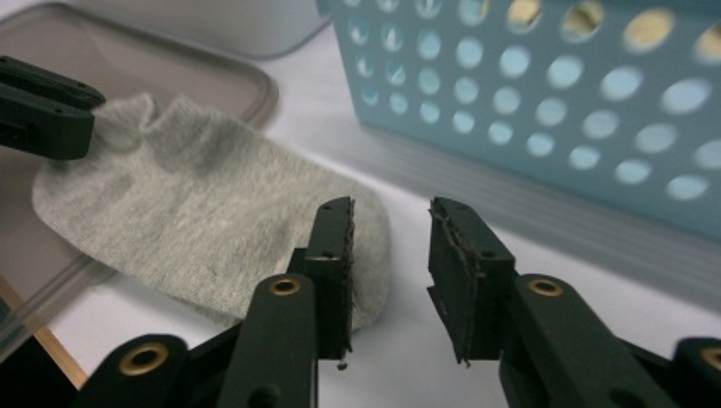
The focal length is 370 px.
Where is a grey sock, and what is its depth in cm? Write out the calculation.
Pixel: (186, 201)
Edge pixels: (181, 298), (262, 137)
Size in pixels = sqrt((262 - 181)**2 + (298 - 137)**2) = 180 px
Actual size ~ 7.6 cm
Depth = focal length * actual size / size in pixels = 370 * 7.6 / 180 = 15.6 cm
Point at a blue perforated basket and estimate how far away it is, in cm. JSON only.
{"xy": [560, 89], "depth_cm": 11.5}
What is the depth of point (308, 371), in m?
0.05
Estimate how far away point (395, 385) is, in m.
0.11
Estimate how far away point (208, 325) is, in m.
0.12
